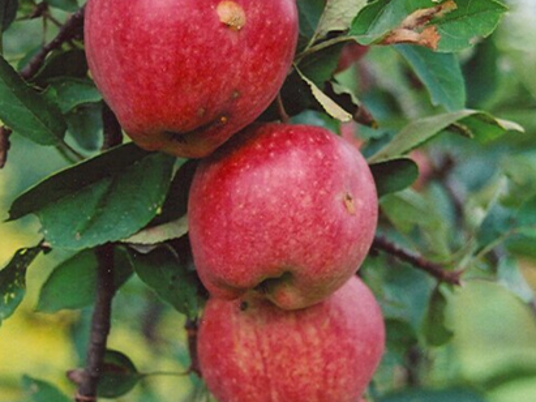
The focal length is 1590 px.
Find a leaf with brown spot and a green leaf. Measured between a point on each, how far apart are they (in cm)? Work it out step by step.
Leaf with brown spot: at (427, 17), depth ~ 55.5 cm
Green leaf: at (98, 197), depth ~ 59.4 cm
Offset in the image plane ~ 13.5 cm
Depth offset = 59.4 - 55.5 = 3.9 cm
Distance = sqrt(offset in the image plane**2 + depth offset**2) = sqrt(13.5**2 + 3.9**2) = 14.1 cm
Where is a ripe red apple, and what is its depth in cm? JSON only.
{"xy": [189, 38], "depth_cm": 53.8}
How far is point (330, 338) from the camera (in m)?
0.62
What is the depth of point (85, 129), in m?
0.68
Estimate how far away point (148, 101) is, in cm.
54.7
